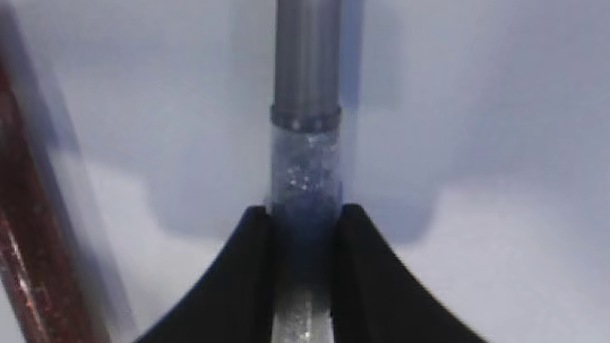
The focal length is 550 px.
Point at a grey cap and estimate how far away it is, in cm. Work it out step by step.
Position in the image: (307, 106)
Edges: (276, 40), (338, 41)
Size in pixels = √((338 - 276)² + (41 - 40)²) = 62 px
Real size ≈ 1.2 cm
Depth = focal length · real size / size in pixels = 550 · 1.2 / 62 = 10.6 cm
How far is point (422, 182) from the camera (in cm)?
12.3
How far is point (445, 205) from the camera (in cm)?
12.4
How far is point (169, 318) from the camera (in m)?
0.077
